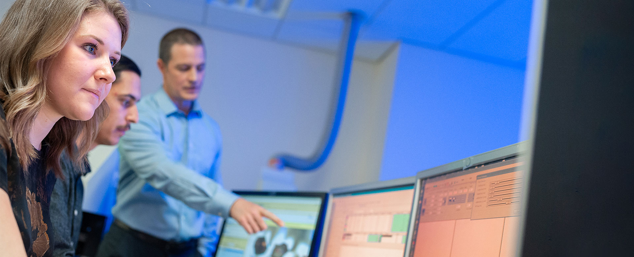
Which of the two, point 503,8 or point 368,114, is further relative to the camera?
point 368,114

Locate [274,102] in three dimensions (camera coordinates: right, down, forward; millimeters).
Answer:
(-265, -161, 2834)

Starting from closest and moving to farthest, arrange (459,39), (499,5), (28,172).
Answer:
(28,172)
(499,5)
(459,39)

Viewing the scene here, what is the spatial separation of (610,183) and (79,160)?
1035mm

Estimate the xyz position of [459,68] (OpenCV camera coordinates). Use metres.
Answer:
(0.90, -0.38, 2.85)

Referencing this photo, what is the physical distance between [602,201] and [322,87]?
2618 mm

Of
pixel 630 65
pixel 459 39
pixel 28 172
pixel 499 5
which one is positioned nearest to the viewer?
pixel 630 65

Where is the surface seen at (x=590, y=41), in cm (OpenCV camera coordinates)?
(21, -7, 34)

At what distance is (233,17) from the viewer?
2.64 m

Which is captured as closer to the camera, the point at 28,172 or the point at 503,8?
the point at 28,172

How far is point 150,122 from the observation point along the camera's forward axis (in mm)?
1625

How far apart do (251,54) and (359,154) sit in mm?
934

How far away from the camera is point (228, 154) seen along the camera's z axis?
2.68m

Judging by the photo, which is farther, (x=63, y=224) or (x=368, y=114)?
(x=368, y=114)

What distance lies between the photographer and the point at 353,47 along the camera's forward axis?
2535mm

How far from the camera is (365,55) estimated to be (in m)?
2.97

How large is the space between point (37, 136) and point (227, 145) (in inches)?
75.5

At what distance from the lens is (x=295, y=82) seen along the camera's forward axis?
288 cm

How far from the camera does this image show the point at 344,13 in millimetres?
2484

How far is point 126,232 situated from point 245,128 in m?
1.28

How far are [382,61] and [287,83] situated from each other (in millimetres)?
656

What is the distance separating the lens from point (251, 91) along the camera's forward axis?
280 cm

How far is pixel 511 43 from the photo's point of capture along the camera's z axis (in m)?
2.59
